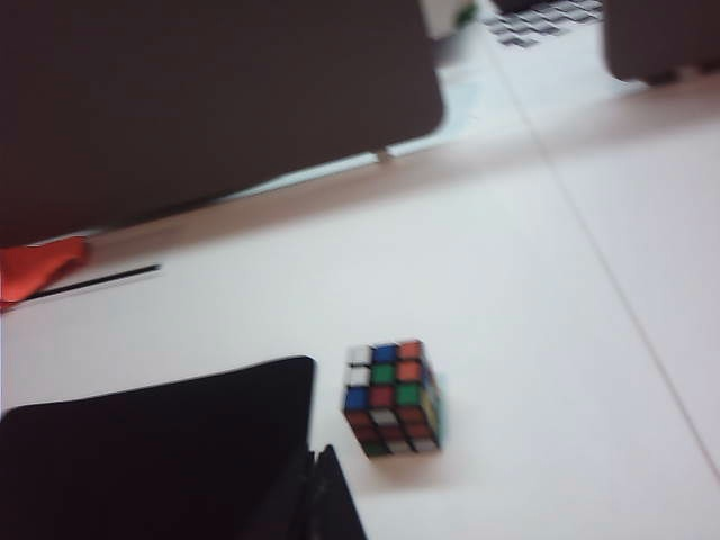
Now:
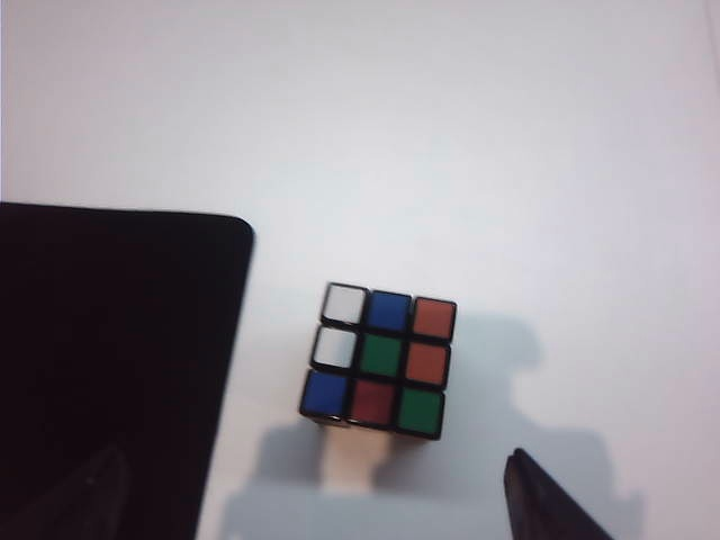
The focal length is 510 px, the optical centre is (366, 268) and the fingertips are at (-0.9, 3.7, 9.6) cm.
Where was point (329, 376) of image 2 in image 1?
[356, 390]
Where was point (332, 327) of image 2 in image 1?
[355, 367]
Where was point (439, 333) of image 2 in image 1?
[413, 356]
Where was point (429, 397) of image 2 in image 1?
[411, 386]
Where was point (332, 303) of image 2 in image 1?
[353, 356]
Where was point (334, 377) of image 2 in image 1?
[359, 390]
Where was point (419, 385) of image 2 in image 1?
[405, 382]
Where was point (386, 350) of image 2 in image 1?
[385, 370]
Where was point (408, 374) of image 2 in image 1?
[398, 378]
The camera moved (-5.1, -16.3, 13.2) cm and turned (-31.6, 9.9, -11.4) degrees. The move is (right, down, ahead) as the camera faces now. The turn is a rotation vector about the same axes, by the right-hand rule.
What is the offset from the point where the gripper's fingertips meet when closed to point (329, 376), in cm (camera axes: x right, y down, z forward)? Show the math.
In image 1: (356, 390)
Lens distortion: small
With the camera's turn undone = (356, 390) rotated by (31.6, -9.9, 11.4) degrees = (268, 87)
Disparity in y = 87 - 376 = -289 px
Pixels from centre = 87 - 268 = -181 px
Depth = (focal length × move down - pixels from centre × move ahead) / disparity = (510 × (-16.3) - (-181) × 13.2) / (-289) = (-8313 - (-2389.2)) / (-289) = -5923.8 / (-289) = 20.5 cm
Right of the camera = (x - centre x) × depth / focal length = (329 - 366) × 20.5 / 510 = -1.5 cm
Down from the camera = (y - centre y) × depth / focal length = (376 - 268) × 20.5 / 510 = 4.3 cm
From the fingertips = (right, down, depth) - fingertips = (-1.5, 4.3, 20.5) - (-0.9, 3.7, 9.6) = (-0.6, 0.6, 10.9) cm
Between the fingers? no
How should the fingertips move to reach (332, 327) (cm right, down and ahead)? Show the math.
In image 1: (355, 367)
Lens distortion: small
With the camera's turn undone = (355, 367) rotated by (31.6, -9.9, 11.4) degrees = (270, 62)
Disparity in y = 62 - 327 = -265 px
Pixels from centre = 62 - 268 = -206 px
Depth = (focal length × move down - pixels from centre × move ahead) / disparity = (510 × (-16.3) - (-206) × 13.2) / (-265) = (-8313 - (-2719.2)) / (-265) = -5593.8 / (-265) = 21.1 cm
Right of the camera = (x - centre x) × depth / focal length = (332 - 366) × 21.1 / 510 = -1.4 cm
Down from the camera = (y - centre y) × depth / focal length = (327 - 268) × 21.1 / 510 = 2.4 cm
From the fingertips = (right, down, depth) - fingertips = (-1.4, 2.4, 21.1) - (-0.9, 3.7, 9.6) = (-0.5, -1.3, 11.5) cm
Between the fingers? no
